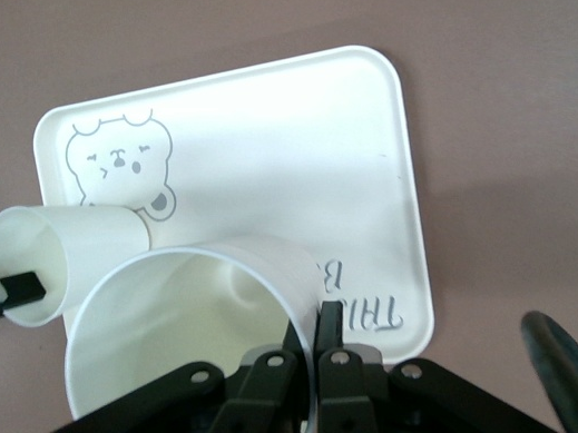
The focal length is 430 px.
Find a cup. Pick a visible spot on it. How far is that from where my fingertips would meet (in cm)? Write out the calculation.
Where the fingertips would meet: pixel (317, 324), depth ≈ 16.4 cm
Cup: pixel (71, 246), depth ≈ 27.6 cm
Forward = object depth - fingertip depth = 27.6 - 16.4 = 11.2 cm
Right of the fingertips ≈ -16.6 cm
Down from the fingertips ≈ -0.9 cm
Straight-line distance = sqrt(forward^2 + right^2 + down^2) = sqrt(11.2^2 + (-16.6)^2 + (-0.9)^2) = 20.0 cm
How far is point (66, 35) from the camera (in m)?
0.358
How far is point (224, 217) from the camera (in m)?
0.332
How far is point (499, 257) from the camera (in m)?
0.290
